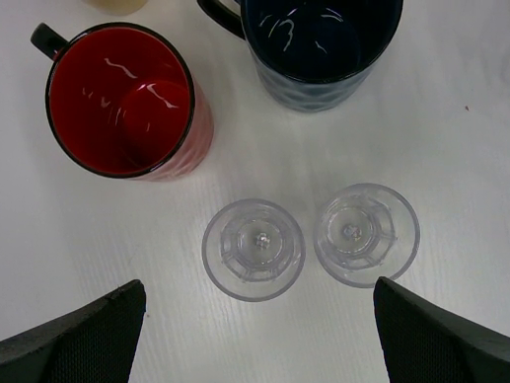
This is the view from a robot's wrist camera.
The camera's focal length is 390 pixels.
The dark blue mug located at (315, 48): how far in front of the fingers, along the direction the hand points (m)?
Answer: 0.21 meters.
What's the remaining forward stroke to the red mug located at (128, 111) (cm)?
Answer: 18 centimeters.
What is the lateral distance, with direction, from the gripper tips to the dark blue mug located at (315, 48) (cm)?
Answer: 4 centimeters to the right.
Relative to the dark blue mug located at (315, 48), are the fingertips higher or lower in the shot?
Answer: Lower.
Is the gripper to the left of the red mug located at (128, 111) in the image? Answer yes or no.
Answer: No.
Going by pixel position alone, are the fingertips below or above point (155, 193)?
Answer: Below.
